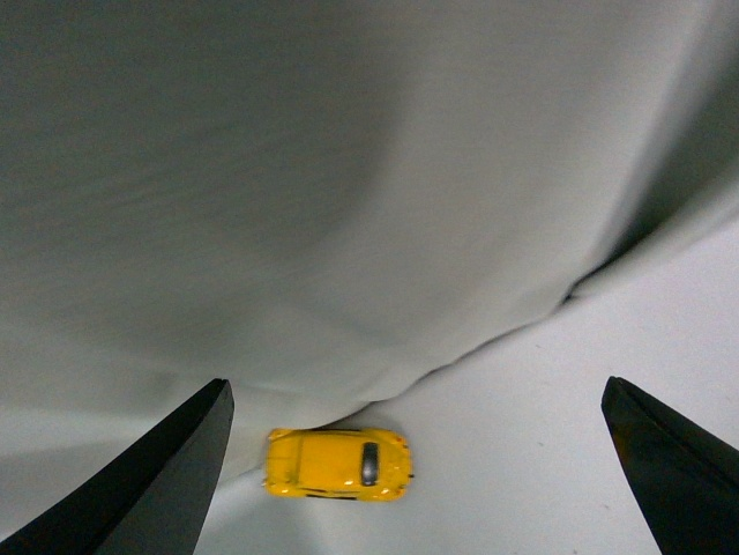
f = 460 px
Please determine how far apart pixel (491, 389) and pixel (102, 476) are. Give it in m. Digits only.
0.283

Depth reading at pixel (174, 475)? Give it in m. Digits only.
0.077

Estimate the distance from the camera to pixel (523, 400). Give it in m. Digits only.
0.312

What's the spatial distance between pixel (498, 346) and pixel (523, 400)? Give it in m. Digits only.
0.040

What distance is pixel (491, 389) from the camera at? Give it in m. Digits only.
0.320

